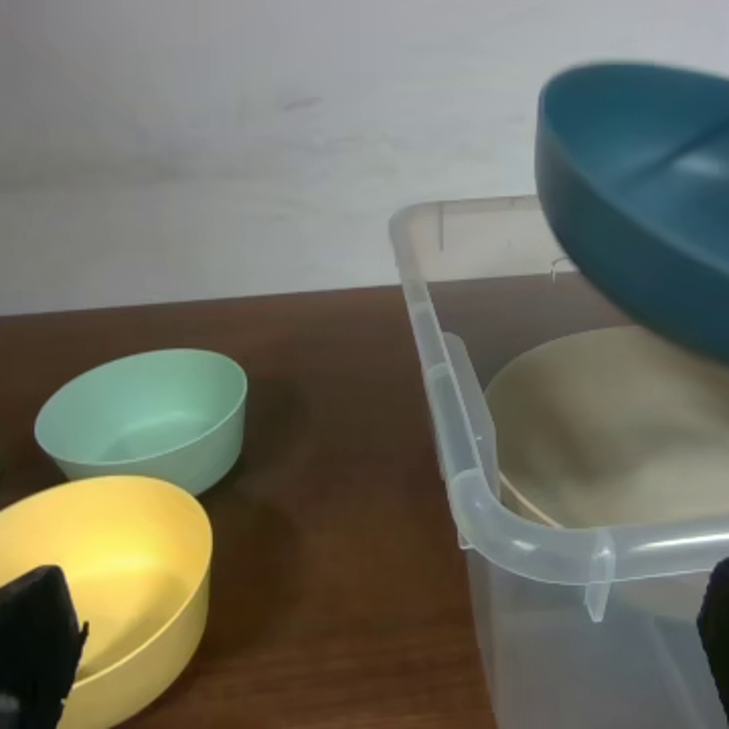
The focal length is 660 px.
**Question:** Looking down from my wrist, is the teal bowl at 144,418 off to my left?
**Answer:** yes

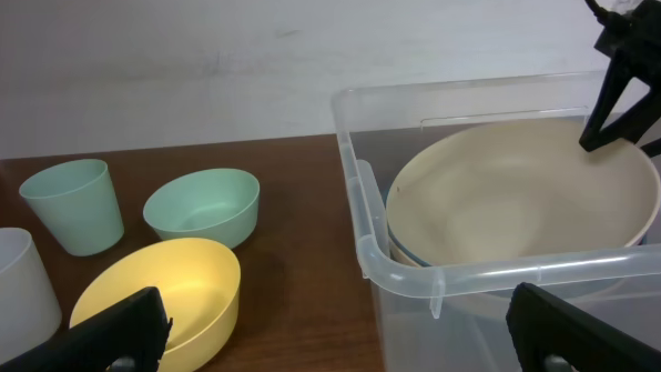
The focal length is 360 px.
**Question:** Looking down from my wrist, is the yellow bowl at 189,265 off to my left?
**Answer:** yes

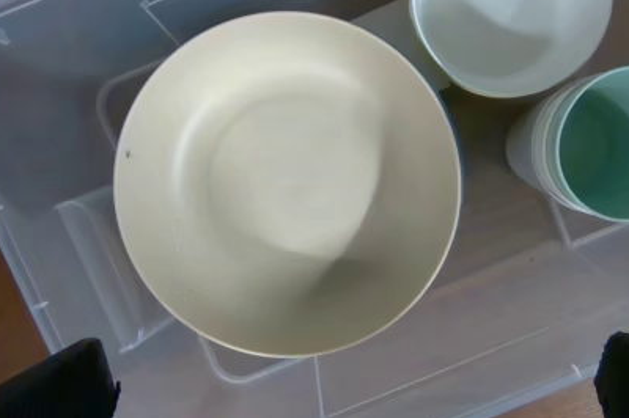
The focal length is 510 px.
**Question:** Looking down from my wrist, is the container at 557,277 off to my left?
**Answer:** no

